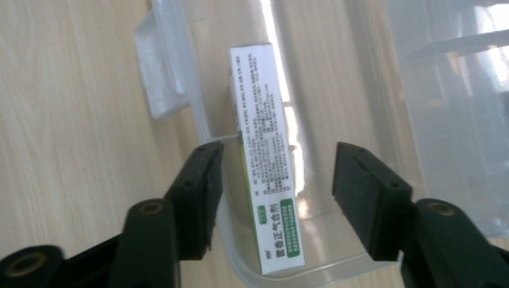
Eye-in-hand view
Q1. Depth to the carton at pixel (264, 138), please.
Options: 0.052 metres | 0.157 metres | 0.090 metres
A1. 0.157 metres

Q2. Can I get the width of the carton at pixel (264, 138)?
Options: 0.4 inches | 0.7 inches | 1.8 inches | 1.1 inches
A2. 1.1 inches

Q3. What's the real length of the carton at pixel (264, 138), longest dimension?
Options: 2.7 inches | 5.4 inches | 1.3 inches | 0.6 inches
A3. 5.4 inches

